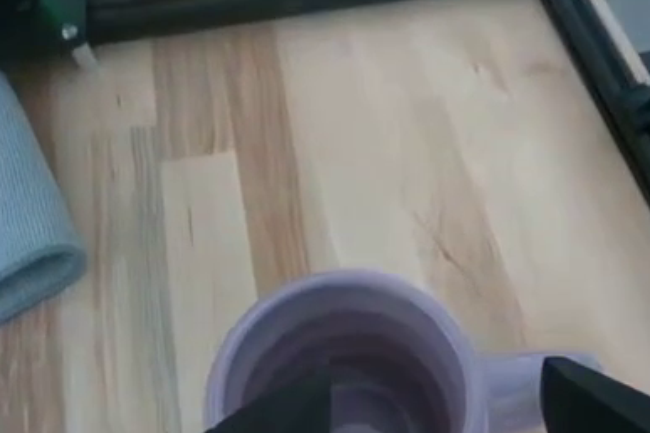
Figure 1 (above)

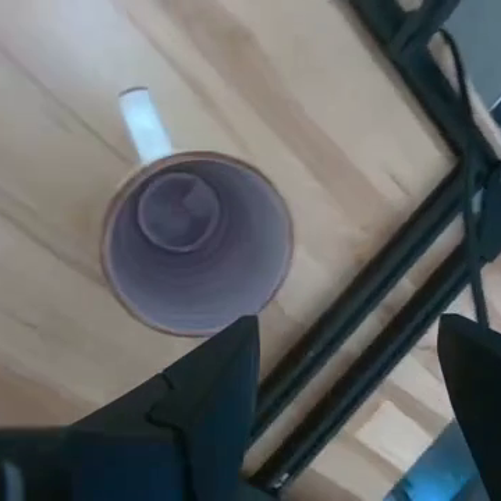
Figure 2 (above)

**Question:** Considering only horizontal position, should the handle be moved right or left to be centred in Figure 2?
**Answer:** right

